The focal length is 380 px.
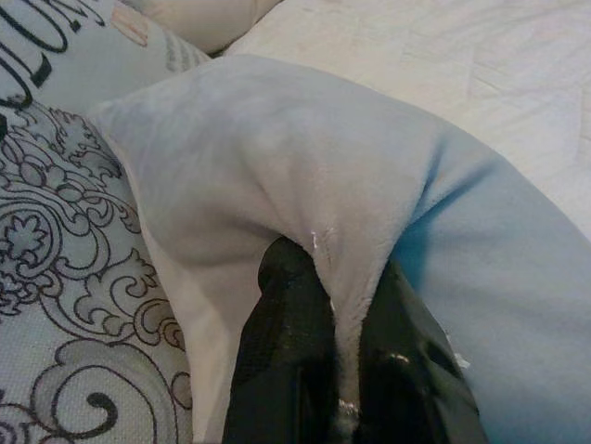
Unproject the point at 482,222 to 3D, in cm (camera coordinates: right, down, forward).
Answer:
(5.4, 0.0, 10.8)

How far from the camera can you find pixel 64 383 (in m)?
0.130

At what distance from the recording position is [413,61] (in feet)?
1.577

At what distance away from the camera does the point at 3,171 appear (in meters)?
0.173

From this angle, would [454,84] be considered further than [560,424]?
Yes

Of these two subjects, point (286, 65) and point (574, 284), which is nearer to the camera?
point (574, 284)

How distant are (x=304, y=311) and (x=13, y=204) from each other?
16.0 centimetres

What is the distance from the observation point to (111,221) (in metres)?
0.200

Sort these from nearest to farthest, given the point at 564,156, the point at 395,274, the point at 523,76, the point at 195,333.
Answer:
the point at 395,274, the point at 195,333, the point at 564,156, the point at 523,76

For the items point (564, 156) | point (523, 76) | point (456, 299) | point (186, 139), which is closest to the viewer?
point (456, 299)

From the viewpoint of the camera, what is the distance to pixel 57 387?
0.127 meters

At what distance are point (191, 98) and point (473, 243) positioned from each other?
150 millimetres

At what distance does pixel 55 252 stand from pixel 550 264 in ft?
0.611

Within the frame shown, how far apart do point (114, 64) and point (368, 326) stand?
342 mm

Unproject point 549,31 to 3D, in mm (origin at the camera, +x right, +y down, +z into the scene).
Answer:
(258, -194, 380)

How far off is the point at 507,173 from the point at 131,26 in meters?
0.432

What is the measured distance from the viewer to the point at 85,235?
0.183m

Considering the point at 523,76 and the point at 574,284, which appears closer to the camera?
the point at 574,284

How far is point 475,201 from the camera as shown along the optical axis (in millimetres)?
110

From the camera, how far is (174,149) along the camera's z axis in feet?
0.561

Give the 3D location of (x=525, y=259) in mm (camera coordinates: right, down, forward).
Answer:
(66, 11, 107)

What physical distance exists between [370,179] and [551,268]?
0.063 m

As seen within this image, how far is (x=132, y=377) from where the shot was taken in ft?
0.478
